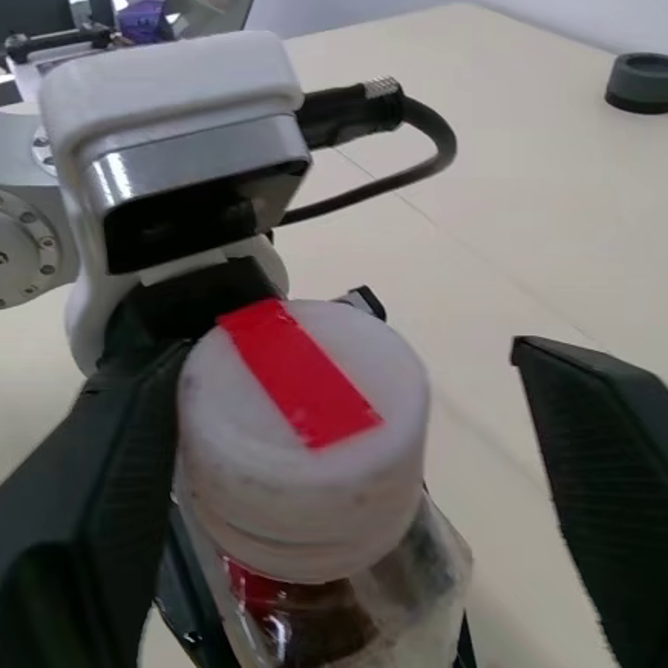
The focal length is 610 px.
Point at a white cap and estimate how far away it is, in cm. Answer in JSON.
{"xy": [302, 514], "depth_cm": 8.0}
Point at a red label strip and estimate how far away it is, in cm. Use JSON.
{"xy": [319, 400], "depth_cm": 8.6}
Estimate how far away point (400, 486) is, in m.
0.086
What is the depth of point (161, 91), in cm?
10.4
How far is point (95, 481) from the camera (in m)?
0.064
